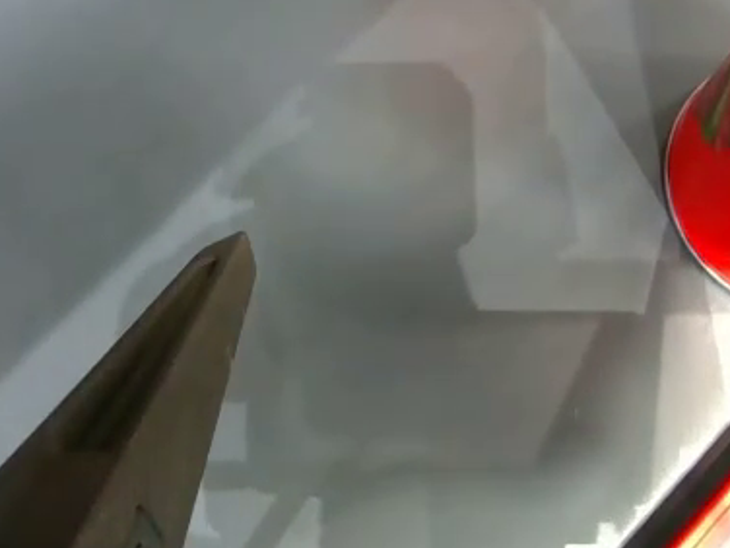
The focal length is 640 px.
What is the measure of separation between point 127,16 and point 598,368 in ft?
0.53

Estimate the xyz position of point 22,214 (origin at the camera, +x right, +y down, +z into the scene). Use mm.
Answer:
(-91, -16, 185)

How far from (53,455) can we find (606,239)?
4.95 inches

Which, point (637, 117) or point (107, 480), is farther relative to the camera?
point (637, 117)

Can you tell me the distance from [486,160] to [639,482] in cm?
8.9

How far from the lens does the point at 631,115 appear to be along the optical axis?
156mm

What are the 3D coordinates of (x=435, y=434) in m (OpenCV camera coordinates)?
(0.018, 0.040, 0.156)

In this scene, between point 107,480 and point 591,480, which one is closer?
point 107,480

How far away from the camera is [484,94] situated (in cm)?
16.4

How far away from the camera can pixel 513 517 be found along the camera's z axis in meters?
0.15

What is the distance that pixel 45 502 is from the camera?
0.08 meters

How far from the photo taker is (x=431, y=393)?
15.7 centimetres

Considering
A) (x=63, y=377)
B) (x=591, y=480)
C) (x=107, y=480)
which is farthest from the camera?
(x=63, y=377)

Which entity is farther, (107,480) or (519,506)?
(519,506)

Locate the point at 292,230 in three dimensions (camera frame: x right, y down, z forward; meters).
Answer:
(-0.018, -0.011, 0.169)

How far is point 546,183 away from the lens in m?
0.16

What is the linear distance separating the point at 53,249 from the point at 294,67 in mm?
80

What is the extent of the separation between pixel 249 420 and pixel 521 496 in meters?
0.07

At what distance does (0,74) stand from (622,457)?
197 mm

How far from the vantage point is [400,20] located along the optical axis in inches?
6.75

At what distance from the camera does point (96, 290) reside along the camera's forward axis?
0.18 meters

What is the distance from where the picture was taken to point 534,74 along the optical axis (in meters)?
0.16

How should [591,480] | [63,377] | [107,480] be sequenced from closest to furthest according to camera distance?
1. [107,480]
2. [591,480]
3. [63,377]
